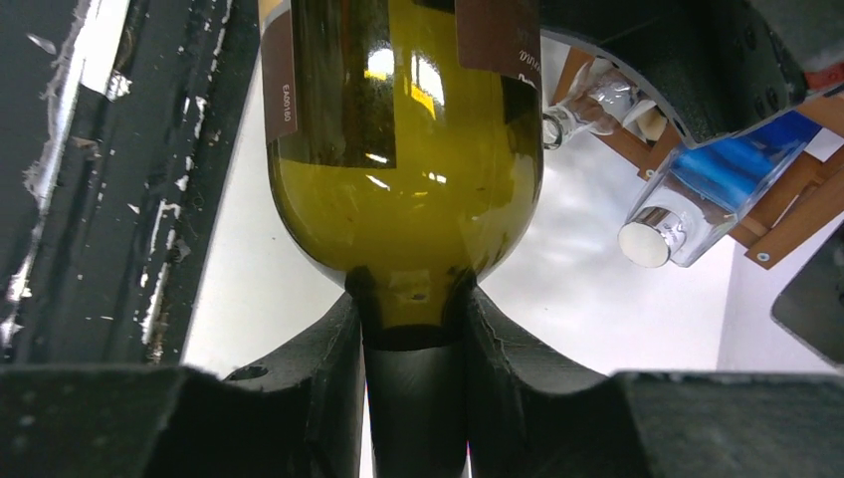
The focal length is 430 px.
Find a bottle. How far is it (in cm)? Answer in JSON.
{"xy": [713, 179], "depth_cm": 27.6}
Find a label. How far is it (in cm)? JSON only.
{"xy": [497, 22], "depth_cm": 10.3}
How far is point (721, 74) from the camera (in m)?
0.124
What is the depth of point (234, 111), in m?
0.271
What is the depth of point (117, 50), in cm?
23.4
